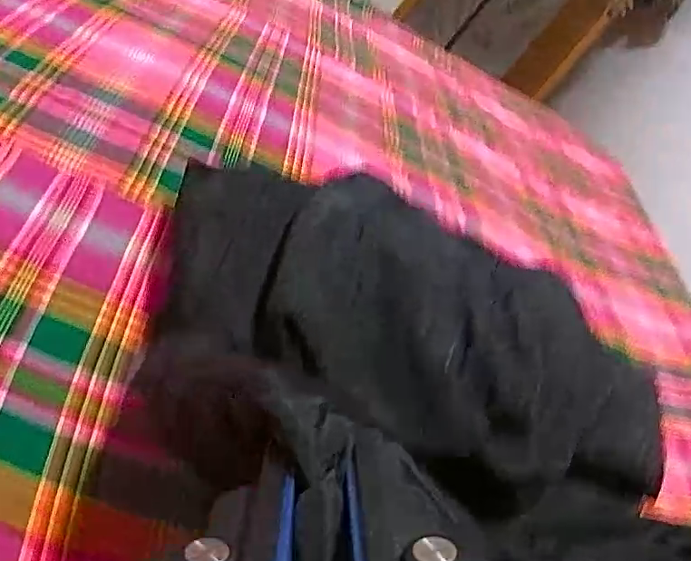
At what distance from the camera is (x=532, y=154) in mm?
1064

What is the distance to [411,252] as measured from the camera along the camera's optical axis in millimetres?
392

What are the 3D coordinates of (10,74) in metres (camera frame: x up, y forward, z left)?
(0.189, 0.411, 0.300)

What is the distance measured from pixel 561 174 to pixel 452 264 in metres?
0.774

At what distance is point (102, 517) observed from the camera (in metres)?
0.248

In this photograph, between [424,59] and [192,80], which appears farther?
[424,59]

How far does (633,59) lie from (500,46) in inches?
37.37

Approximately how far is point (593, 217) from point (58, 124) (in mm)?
922

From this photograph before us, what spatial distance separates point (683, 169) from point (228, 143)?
6.261 ft

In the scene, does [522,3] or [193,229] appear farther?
[522,3]

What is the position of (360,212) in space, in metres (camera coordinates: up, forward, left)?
(0.049, 0.398, -0.011)

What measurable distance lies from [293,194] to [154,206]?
0.115 meters

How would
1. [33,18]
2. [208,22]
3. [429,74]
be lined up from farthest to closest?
[429,74]
[208,22]
[33,18]

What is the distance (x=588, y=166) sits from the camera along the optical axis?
1184 mm

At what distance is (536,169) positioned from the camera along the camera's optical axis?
1.012m

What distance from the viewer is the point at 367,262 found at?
37.8 centimetres

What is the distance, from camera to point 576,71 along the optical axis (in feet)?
9.088

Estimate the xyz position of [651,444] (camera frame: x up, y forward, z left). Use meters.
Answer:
(-0.160, 0.473, -0.305)

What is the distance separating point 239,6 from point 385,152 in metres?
0.361

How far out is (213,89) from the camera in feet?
1.891

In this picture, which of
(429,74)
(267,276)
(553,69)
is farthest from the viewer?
(553,69)

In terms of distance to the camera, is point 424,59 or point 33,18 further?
point 424,59

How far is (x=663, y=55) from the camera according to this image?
82.89 inches
